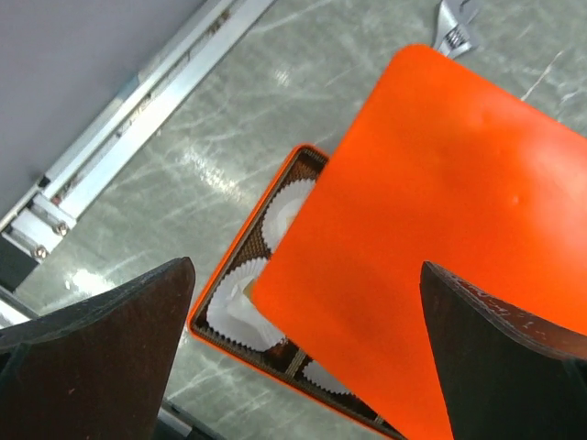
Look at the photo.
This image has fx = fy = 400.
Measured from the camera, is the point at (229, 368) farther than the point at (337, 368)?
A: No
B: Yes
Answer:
B: Yes
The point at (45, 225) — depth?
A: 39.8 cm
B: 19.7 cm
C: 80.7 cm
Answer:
A: 39.8 cm
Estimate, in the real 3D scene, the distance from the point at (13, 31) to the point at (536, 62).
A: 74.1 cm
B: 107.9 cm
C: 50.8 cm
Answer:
C: 50.8 cm
